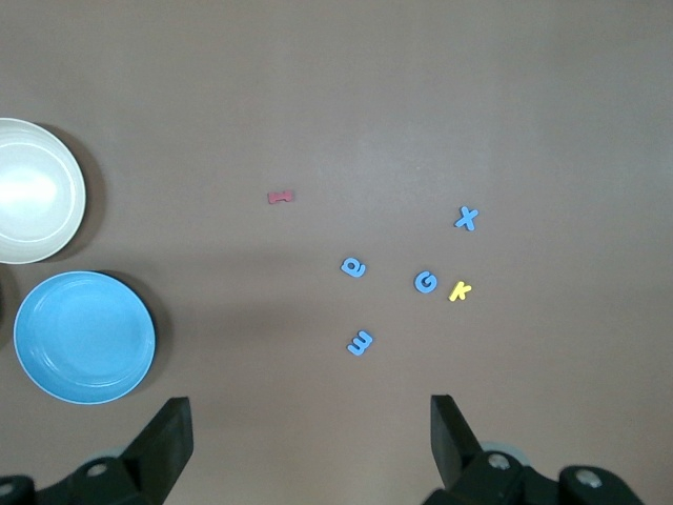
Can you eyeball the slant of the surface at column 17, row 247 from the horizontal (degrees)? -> approximately 29°
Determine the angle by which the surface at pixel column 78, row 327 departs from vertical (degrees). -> approximately 89°
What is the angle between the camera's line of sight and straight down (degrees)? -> approximately 7°
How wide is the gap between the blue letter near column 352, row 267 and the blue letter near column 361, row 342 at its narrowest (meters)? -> approximately 0.084 meters
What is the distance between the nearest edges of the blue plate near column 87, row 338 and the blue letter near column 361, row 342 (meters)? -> approximately 0.285 meters
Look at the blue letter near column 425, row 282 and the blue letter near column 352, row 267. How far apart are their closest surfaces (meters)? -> approximately 0.078 meters
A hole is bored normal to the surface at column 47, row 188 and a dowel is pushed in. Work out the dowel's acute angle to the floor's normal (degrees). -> approximately 1°
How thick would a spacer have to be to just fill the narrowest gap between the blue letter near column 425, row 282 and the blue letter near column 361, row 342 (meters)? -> approximately 0.101 meters
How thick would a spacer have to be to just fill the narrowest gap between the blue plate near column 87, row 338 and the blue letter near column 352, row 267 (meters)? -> approximately 0.288 meters
